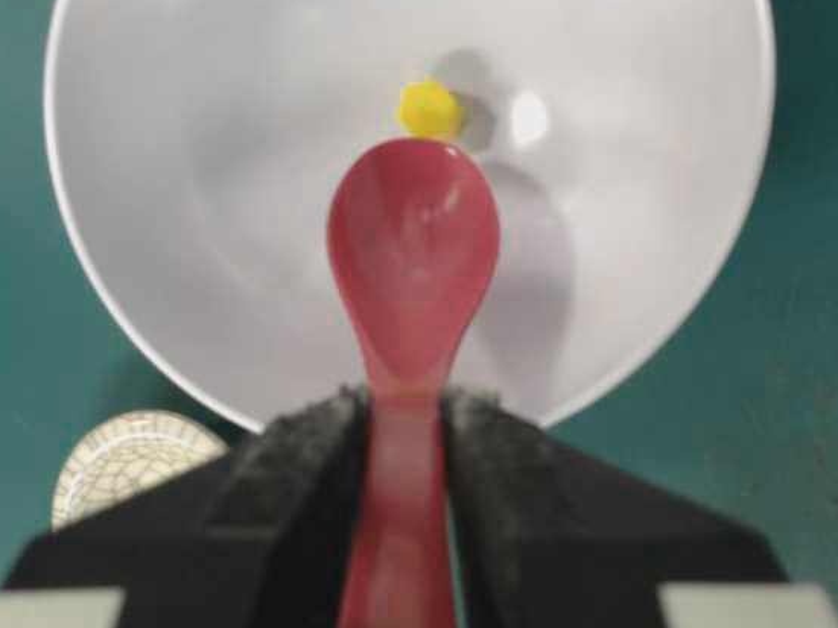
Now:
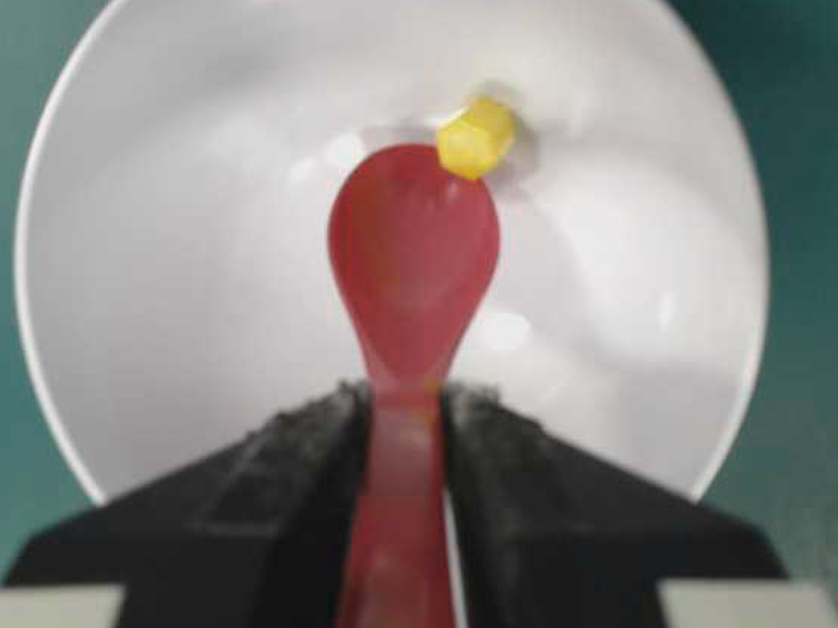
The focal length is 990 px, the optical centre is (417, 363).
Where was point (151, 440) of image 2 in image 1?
[162, 225]
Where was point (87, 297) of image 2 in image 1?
[113, 71]
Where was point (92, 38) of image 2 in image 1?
out of view
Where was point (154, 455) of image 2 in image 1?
[164, 240]
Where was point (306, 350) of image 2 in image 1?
[326, 167]
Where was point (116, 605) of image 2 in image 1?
on the gripper
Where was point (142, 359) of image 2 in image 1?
[161, 147]
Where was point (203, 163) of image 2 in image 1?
out of view
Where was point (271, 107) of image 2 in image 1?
out of view
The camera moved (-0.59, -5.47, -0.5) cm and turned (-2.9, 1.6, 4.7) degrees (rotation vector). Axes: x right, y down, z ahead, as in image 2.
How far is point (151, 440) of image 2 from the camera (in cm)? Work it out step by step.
Match in image 1: (162, 225)
Lens distortion: small
With the camera's turn undone = (162, 225) rotated by (2.9, -1.6, -4.7) degrees = (117, 195)
Shift in y = 195 - 440 = -245 px
Pixels from centre = 195 - 363 = -168 px
Depth = (focal length * move down - pixels from centre * move ahead) / shift = (990 * (-5.47) - (-168) * (-0.5)) / (-245) = (-5415.3 - 84) / (-245) = -5499.3 / (-245) = 22.4 cm
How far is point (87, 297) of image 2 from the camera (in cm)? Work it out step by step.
Match in image 1: (113, 71)
Lens distortion: small
With the camera's turn undone = (113, 71) rotated by (2.9, -1.6, -4.7) degrees = (52, 41)
Shift in y = 41 - 297 = -256 px
Pixels from centre = 41 - 363 = -322 px
Depth = (focal length * move down - pixels from centre * move ahead) / shift = (990 * (-5.47) - (-322) * (-0.5)) / (-256) = (-5415.3 - 161) / (-256) = -5576.3 / (-256) = 21.8 cm
